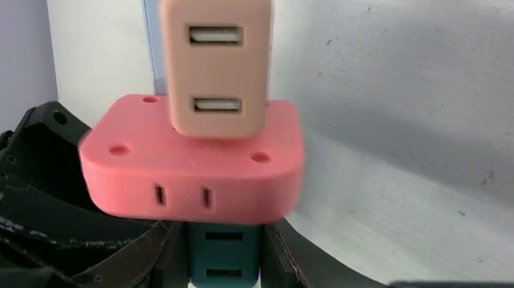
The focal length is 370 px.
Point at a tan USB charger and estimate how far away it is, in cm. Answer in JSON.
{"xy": [215, 7], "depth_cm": 7.5}
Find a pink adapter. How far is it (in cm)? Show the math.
Location: (147, 171)
Edges: (79, 155), (304, 164)
Size in the image = sqrt((304 - 79)^2 + (164 - 155)^2) = 225 px
True size: about 5.8 cm
Distance from the camera = focal length * true size / size in the image = 370 * 5.8 / 225 = 9.5 cm
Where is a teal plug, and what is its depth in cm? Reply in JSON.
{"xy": [224, 252], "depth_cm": 11.0}
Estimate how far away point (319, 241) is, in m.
0.24
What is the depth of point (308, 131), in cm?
22.3
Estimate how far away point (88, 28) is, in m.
0.47
